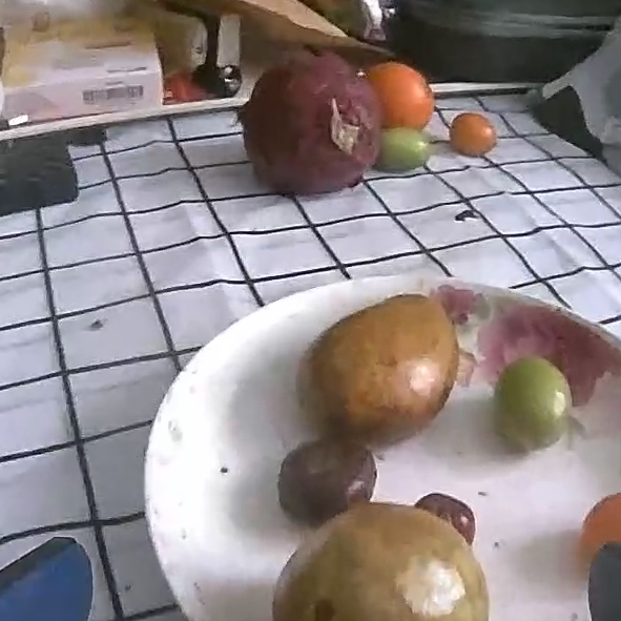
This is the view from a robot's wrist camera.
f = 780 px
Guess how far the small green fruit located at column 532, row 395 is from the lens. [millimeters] 278 mm.
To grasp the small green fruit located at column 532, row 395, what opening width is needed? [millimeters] Around 29 mm across.
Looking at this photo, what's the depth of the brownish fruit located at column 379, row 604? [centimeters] 17.5 cm, roughly.
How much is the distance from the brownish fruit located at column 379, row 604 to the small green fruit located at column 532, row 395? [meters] Approximately 0.128 m.
